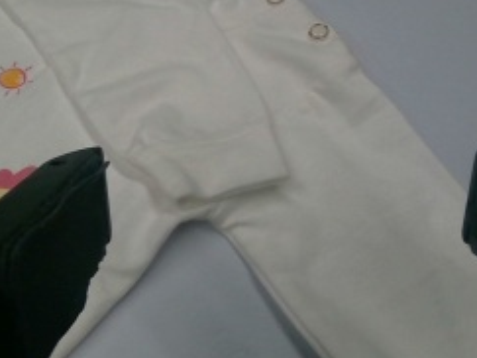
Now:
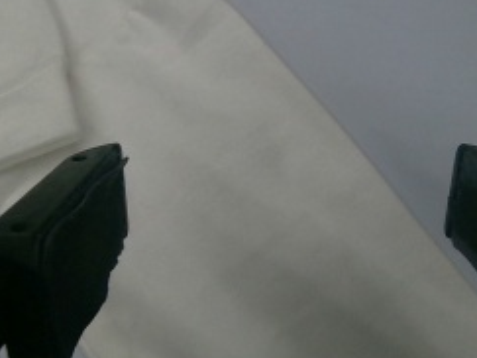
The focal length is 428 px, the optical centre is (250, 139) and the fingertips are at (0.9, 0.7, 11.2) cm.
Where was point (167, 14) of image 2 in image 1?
[341, 98]
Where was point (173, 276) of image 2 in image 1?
[359, 291]
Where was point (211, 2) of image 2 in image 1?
[375, 95]
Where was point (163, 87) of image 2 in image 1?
[339, 151]
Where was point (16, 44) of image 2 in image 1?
[227, 103]
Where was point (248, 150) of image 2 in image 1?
[405, 207]
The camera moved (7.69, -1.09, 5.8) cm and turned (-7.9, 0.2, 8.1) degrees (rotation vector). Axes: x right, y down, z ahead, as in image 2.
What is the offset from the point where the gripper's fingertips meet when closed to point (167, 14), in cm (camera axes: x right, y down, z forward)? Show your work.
Same point in image 1: (341, 98)
Lens distortion: small
Corrected for the turn = (341, 98) rotated by (7.9, -0.2, -8.1) degrees = (331, 25)
Parallax in x = 331 - 167 = 164 px
Pixels from centre = 331 - 250 = 81 px
Depth = (focal length * move right - pixels from centre * move ahead) / parallax = (428 * 7.69 - 81 * 5.8) / 164 = (3291.32 - 469.8) / 164 = 2821.52 / 164 = 17.2 cm
Right of the camera = (x - centre x) * depth / focal length = (167 - 250) * 17.2 / 428 = -3.3 cm
Down from the camera = (y - centre y) * depth / focal length = (14 - 139) * 17.2 / 428 = -5.0 cm
Offset = (right, down, depth) - fingertips = (-3.3, -5.0, 17.2) - (0.9, 0.7, 11.2) = (-4.2, -5.7, 6.0) cm
If I closed now, would that point be between the fingertips? no
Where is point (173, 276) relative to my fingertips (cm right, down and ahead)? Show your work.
Same point in image 1: (359, 291)
Lens distortion: small
Corrected for the turn = (359, 291) rotated by (7.9, -0.2, -8.1) degrees = (369, 211)
Parallax in x = 369 - 173 = 196 px
Pixels from centre = 369 - 250 = 119 px
Depth = (focal length * move right - pixels from centre * move ahead) / parallax = (428 * 7.69 - 119 * 5.8) / 196 = (3291.32 - 690.2) / 196 = 2601.12 / 196 = 13.3 cm
Right of the camera = (x - centre x) * depth / focal length = (173 - 250) * 13.3 / 428 = -2.4 cm
Down from the camera = (y - centre y) * depth / focal length = (276 - 139) * 13.3 / 428 = 4.3 cm
Offset = (right, down, depth) - fingertips = (-2.4, 4.3, 13.3) - (0.9, 0.7, 11.2) = (-3.3, 3.6, 2.1) cm
If I closed now, would that point be between the fingertips? no
